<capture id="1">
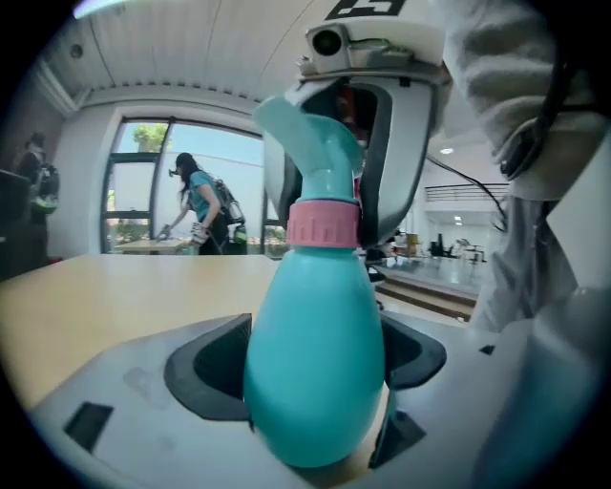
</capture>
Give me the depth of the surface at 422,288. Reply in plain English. Depth: 2.02 m.
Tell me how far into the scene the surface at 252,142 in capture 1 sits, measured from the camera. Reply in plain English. 2.13 m from the camera.
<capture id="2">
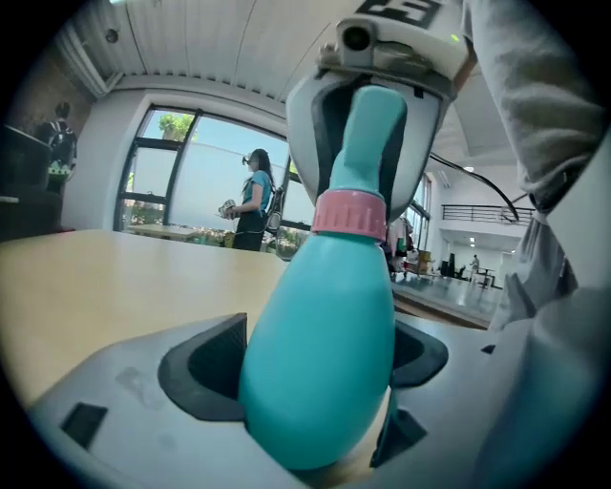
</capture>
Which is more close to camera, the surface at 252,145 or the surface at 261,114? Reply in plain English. the surface at 261,114
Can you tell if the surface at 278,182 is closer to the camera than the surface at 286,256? Yes
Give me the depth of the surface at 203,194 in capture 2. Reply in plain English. Estimated at 1.85 m.
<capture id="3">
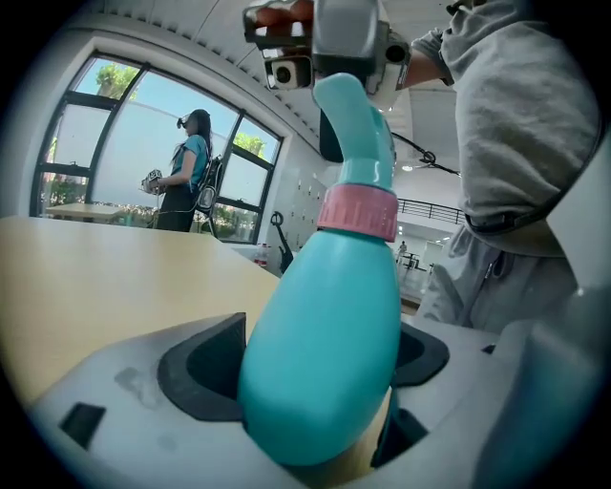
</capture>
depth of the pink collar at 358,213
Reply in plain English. The pink collar at 358,213 sits about 0.11 m away.
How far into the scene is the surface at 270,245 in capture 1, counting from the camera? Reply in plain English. It's about 2.59 m away.
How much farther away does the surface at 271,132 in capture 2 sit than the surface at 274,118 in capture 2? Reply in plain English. Just about 0.30 m.
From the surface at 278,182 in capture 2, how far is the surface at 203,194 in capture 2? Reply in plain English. Approximately 1.23 m.
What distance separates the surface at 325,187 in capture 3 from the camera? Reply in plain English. About 2.86 m.
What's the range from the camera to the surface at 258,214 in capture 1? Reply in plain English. That's 2.37 m.
